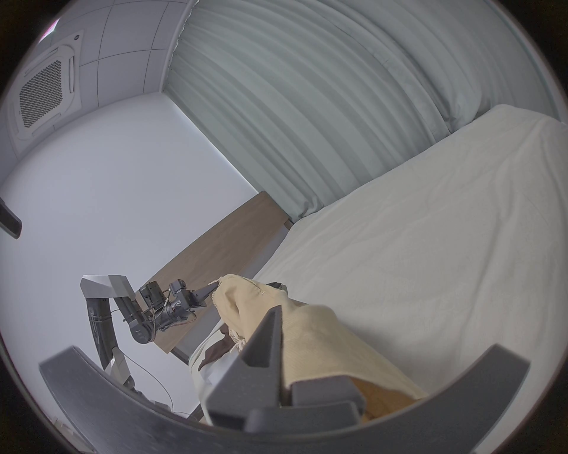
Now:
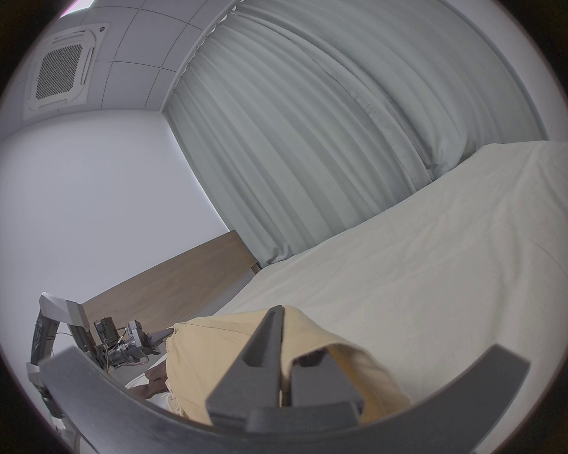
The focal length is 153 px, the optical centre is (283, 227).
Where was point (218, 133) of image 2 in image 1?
[231, 99]
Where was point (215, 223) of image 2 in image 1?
[243, 187]
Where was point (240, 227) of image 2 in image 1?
[270, 186]
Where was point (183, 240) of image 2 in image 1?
[219, 208]
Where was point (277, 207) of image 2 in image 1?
[304, 163]
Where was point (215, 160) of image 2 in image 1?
[233, 126]
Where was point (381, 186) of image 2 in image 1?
[403, 137]
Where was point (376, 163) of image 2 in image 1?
[397, 116]
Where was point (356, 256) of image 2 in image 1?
[388, 201]
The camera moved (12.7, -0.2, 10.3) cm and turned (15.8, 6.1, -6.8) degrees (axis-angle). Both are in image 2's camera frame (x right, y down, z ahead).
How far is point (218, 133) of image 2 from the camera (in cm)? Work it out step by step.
Same point in image 1: (231, 99)
Lens distortion: too large to triangulate
Depth ≈ 119.2 cm
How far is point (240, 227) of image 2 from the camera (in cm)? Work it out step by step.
Same point in image 1: (270, 186)
Lens distortion: small
Without the rotation = (270, 186) rotated by (-15.8, -6.1, 6.8) degrees = (256, 227)
Shift in x = 256 − 240 = 16 px
Pixels from centre = 256 − 283 = -27 px
Depth = (focal length × move right − pixels from centre × move ahead) / shift = (153 × 12.7 − (-27) × 10.3) / 16 = (1943.1 − (-278.1)) / 16 = 2221.2 / 16 = 138.8 cm
